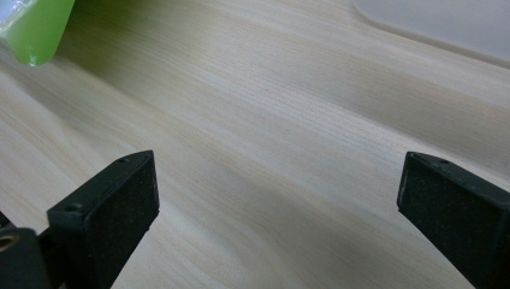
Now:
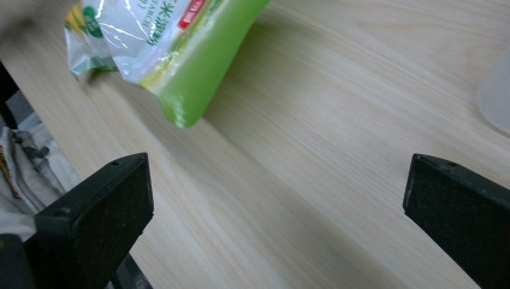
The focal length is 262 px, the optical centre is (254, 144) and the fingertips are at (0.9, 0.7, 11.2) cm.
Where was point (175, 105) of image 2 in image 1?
[26, 47]
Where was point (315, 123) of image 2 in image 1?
[208, 56]
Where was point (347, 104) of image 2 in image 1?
[237, 31]
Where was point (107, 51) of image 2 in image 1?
out of view
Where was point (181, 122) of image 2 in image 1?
[33, 60]
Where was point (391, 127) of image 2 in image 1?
[281, 43]
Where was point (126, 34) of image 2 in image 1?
out of view
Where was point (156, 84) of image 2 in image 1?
[5, 28]
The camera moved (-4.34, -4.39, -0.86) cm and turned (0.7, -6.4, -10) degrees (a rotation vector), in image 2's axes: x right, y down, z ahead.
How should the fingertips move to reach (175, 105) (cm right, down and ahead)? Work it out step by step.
Match in image 1: (26, 47)
Lens distortion: small
Without the rotation = (26, 47) rotated by (-0.7, 6.4, 10) degrees = (91, 26)
Parallax in x = 91 - 175 = -84 px
Pixels from centre = 91 - 254 = -163 px
Depth = (focal length * move right - pixels from centre * move ahead) / parallax = (262 * (-4.34) - (-163) * (-0.86)) / (-84) = (-1137.08 - 140.18) / (-84) = -1277.26 / (-84) = 15.2 cm
Right of the camera = (x - centre x) * depth / focal length = (175 - 254) * 15.2 / 262 = -4.6 cm
Down from the camera = (y - centre y) * depth / focal length = (105 - 144) * 15.2 / 262 = -2.3 cm
From the fingertips = (right, down, depth) - fingertips = (-4.6, -2.3, 15.2) - (0.9, 0.7, 11.2) = (-5.5, -3.0, 4.0) cm
Is that point where the fingertips would close? no
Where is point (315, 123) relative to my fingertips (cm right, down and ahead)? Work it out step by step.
Match in image 1: (208, 56)
Lens distortion: small
Without the rotation = (208, 56) rotated by (-0.7, 6.4, 10) degrees = (253, 56)
Parallax in y = 56 - 123 = -67 px
Pixels from centre = 56 - 144 = -88 px
Depth = (focal length * move down - pixels from centre * move ahead) / parallax = (262 * (-4.39) - (-88) * (-0.86)) / (-67) = (-1150.18 - 75.68) / (-67) = -1225.86 / (-67) = 18.3 cm
Right of the camera = (x - centre x) * depth / focal length = (315 - 254) * 18.3 / 262 = 4.3 cm
Down from the camera = (y - centre y) * depth / focal length = (123 - 144) * 18.3 / 262 = -1.5 cm
From the fingertips = (right, down, depth) - fingertips = (4.3, -1.5, 18.3) - (0.9, 0.7, 11.2) = (3.4, -2.2, 7.1) cm
Is that point where the fingertips would close? no
